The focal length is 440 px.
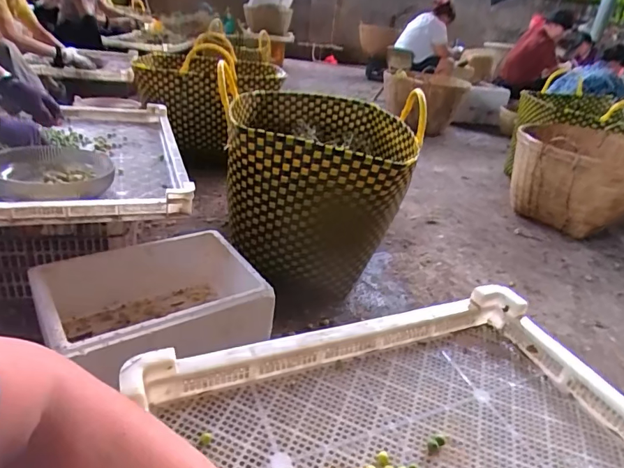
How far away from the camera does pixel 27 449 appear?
23.5 cm

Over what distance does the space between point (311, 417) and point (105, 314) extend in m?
0.808

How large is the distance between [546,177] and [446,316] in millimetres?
1443

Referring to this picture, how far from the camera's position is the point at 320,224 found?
3.922ft

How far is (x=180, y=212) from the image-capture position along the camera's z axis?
3.300 ft

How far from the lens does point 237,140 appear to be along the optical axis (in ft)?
3.872

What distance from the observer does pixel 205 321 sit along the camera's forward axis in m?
0.947

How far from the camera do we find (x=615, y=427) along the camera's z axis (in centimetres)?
56.5

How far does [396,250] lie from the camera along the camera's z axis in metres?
1.658

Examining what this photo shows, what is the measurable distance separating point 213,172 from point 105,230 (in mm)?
940

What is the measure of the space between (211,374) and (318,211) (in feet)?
2.297

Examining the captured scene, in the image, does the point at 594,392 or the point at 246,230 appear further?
the point at 246,230

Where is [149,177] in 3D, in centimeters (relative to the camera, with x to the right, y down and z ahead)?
(-45.4, -15.8, 123.1)

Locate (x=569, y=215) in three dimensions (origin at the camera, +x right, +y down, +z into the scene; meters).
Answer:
(1.070, -0.077, 1.841)

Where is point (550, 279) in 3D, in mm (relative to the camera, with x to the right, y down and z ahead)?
(855, 162, 1587)

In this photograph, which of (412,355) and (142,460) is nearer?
(142,460)

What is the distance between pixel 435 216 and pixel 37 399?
190.7 centimetres

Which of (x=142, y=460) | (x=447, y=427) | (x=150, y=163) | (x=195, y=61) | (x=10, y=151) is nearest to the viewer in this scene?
(x=142, y=460)

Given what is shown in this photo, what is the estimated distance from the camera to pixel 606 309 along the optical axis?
1437 millimetres

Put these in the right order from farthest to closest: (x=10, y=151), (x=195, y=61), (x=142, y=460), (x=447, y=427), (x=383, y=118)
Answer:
(x=195, y=61) → (x=383, y=118) → (x=10, y=151) → (x=447, y=427) → (x=142, y=460)

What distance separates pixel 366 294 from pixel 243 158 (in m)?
0.555

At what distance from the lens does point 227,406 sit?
532 mm

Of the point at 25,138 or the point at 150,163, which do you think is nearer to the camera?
the point at 25,138
